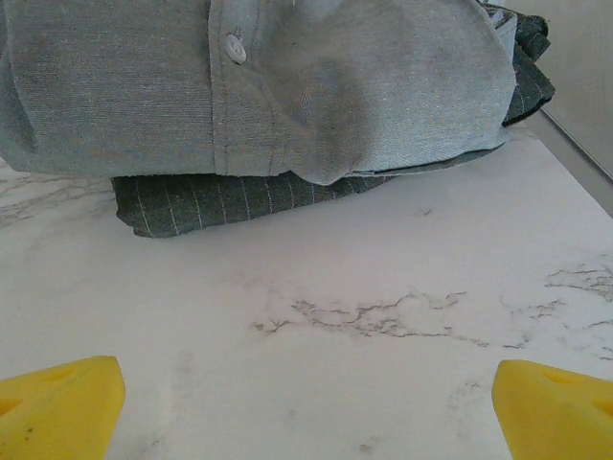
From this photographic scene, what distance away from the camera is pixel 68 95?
0.431ft

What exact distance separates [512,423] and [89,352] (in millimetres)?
151

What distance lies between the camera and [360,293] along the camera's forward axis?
0.173 meters

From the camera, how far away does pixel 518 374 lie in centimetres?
8.4

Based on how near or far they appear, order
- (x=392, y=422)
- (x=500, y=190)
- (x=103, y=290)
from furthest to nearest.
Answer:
(x=500, y=190)
(x=103, y=290)
(x=392, y=422)

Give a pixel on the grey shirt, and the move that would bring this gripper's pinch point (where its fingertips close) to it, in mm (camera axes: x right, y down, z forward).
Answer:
(287, 86), offset (-9, -100, 70)

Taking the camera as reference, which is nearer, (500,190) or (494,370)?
(494,370)

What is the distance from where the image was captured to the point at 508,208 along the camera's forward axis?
0.692 ft

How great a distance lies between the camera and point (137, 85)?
137 millimetres

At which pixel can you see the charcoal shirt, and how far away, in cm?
[201, 206], 17.7 cm

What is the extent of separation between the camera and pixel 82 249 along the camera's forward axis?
183 mm

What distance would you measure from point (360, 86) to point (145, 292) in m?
0.133

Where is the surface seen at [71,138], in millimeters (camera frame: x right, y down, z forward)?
(-87, -35, 138)

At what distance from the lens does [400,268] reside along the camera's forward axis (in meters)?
0.183

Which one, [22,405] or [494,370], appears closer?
[22,405]

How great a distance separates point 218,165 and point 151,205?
0.125ft

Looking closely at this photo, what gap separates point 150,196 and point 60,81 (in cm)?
5.7

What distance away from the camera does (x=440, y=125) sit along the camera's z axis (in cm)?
17.2

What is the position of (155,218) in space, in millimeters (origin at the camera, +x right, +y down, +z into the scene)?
(-69, -7, 172)
